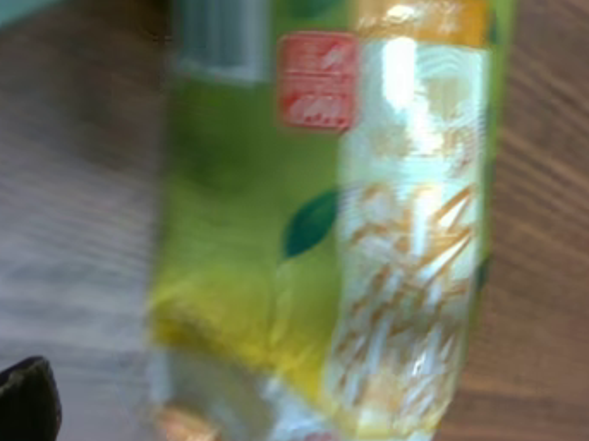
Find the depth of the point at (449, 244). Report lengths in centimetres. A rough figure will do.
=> It's 9cm away.
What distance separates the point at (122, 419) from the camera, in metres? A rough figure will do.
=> The point at (122, 419) sits about 0.16m away.
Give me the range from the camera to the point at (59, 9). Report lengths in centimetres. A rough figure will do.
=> I'd say 12cm.
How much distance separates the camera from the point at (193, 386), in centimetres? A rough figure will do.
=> Close to 13cm.
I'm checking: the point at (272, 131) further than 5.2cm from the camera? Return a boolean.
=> true
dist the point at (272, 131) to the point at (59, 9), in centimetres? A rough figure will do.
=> I'd say 6cm.
